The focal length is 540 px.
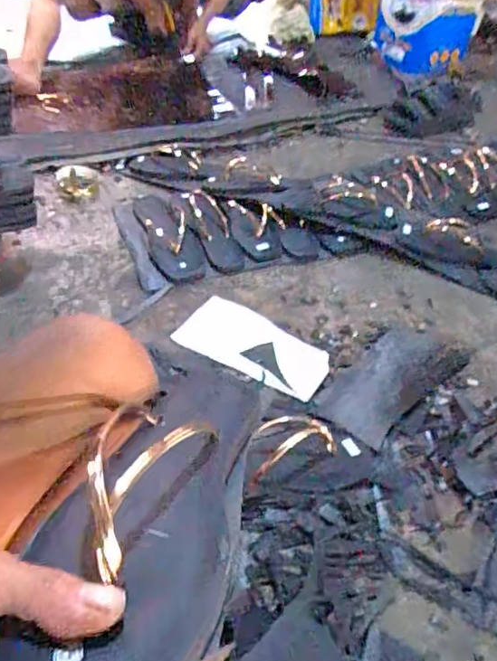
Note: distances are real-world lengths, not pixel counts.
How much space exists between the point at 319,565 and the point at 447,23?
151.8cm

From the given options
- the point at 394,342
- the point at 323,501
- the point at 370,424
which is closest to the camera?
the point at 323,501

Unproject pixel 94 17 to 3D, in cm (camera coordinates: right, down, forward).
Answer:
(-53.0, -107.6, 174.3)

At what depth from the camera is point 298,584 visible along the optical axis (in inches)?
23.28

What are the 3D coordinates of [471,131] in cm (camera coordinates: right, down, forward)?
(58.6, -52.7, 140.3)

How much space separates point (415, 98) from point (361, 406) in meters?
0.99

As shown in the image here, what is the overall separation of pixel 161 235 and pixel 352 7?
1.24 m

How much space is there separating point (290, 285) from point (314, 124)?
0.61 meters

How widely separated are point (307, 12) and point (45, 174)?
1.07 metres

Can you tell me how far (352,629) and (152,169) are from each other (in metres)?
0.96

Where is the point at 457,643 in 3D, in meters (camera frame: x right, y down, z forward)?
(0.206, 0.306, 0.587)

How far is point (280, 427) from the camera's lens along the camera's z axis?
0.68m

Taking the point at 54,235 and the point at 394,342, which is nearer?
the point at 394,342

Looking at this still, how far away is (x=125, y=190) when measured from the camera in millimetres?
1140

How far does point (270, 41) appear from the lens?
1697 millimetres

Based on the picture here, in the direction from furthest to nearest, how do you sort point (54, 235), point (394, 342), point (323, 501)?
point (54, 235)
point (394, 342)
point (323, 501)

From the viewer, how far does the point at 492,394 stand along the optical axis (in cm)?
81.5

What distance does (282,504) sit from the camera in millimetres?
650

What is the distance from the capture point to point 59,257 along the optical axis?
973mm

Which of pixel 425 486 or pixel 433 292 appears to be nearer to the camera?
pixel 425 486

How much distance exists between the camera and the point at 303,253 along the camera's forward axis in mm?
1015

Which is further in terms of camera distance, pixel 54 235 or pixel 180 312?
pixel 54 235

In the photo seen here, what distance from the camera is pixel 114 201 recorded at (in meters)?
1.08
